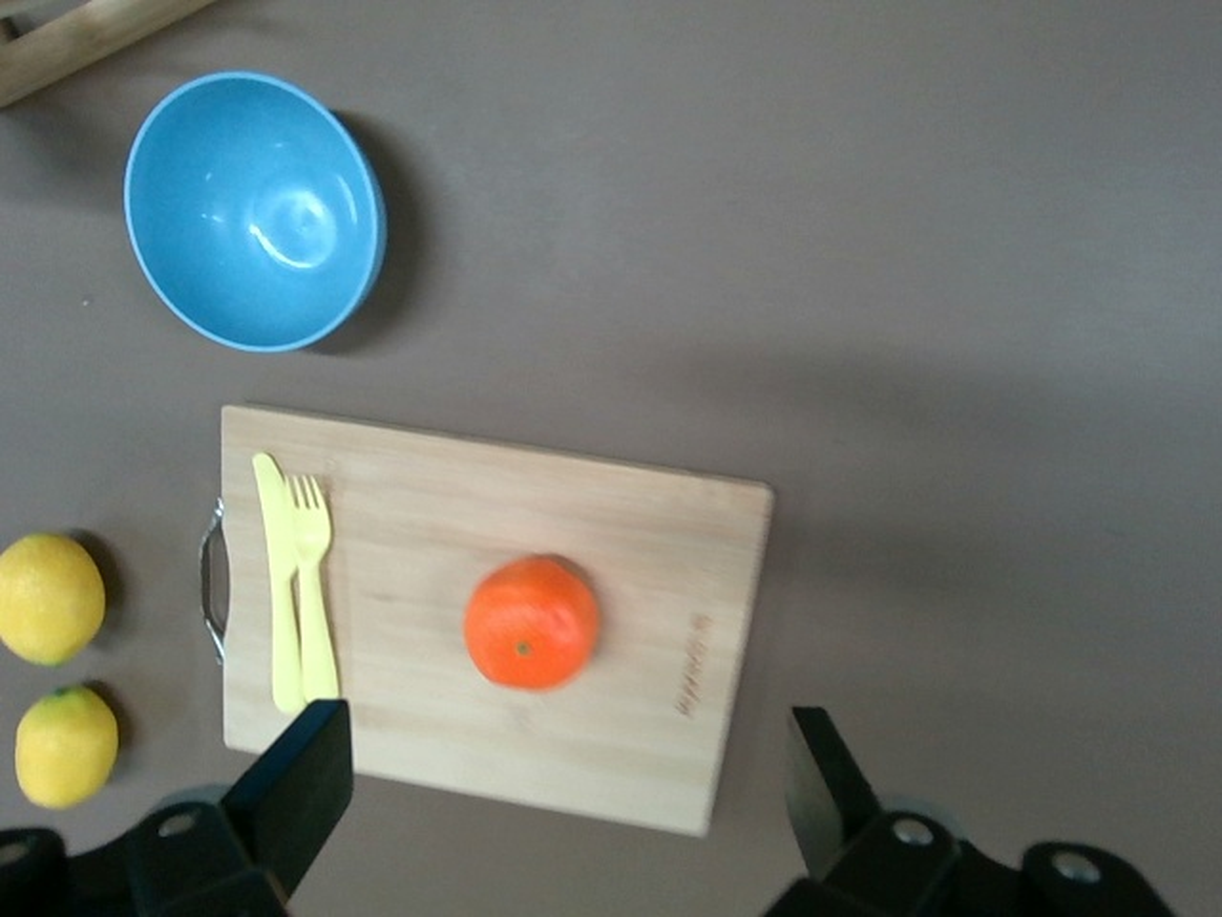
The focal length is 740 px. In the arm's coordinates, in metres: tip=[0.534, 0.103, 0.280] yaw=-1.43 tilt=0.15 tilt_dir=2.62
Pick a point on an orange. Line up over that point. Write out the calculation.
Orange: at (531, 616)
Going straight down, the gripper lands at: (641, 478)
Gap right in the picture ≈ -0.057 m
Gap up in the picture ≈ -0.065 m
Picture right, in the arm's axes = (cos(yaw), sin(yaw)) = (cos(-1.43), sin(-1.43)) = (0.140, -0.990)
Picture up, in the arm's axes = (-sin(yaw), cos(yaw)) = (0.990, 0.140)
Move = gap right × picture right + gap up × picture up = -0.057 × (0.140, -0.990) + (-0.065) × (0.990, 0.140) = (-0.072, 0.047) m
Target = tip + move = (0.534, 0.103) + (-0.072, 0.047) = (0.462, 0.150) m
Distance to move = √((-0.072)² + 0.047²) = 0.086 m
Lined up before moving (within 0.02 m)? 0.086 ≥ 0.02, so no
